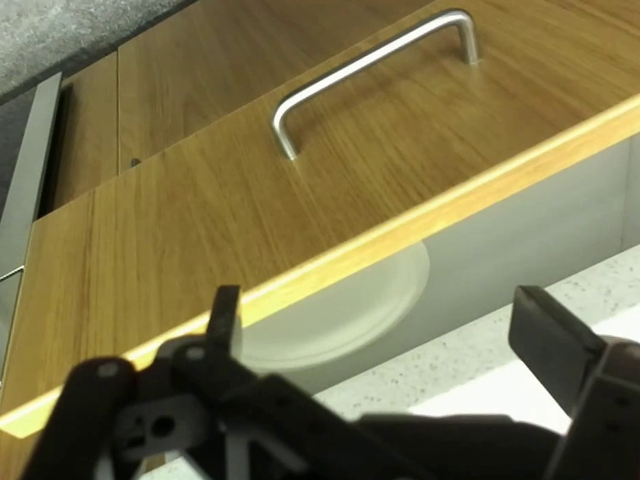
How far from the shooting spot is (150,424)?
0.110 meters

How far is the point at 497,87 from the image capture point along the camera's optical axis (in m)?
0.234

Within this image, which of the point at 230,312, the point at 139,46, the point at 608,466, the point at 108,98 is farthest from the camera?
the point at 139,46

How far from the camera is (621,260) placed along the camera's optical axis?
0.824 ft

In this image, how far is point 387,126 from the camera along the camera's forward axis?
24.4 cm

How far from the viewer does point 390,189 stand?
0.216 meters

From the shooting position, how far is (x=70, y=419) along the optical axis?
0.294 ft

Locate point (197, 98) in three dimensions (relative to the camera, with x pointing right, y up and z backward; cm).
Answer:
(-14.0, 16.1, -56.3)

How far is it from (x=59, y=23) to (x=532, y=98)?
2.947ft

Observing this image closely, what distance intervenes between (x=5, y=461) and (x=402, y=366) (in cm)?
27.5

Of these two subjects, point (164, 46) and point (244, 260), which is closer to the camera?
point (244, 260)

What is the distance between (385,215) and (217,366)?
11.6 cm

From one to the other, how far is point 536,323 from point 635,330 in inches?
5.04

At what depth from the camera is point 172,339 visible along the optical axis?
0.394 feet

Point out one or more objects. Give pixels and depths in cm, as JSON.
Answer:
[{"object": "short silver bar handle", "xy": [373, 60], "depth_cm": 23.4}, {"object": "pale round plate", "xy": [342, 310], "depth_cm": 39.3}]

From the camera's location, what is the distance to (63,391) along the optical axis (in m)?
0.097

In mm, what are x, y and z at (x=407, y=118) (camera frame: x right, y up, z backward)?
(41, 58, -242)

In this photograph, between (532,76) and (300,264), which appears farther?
(532,76)
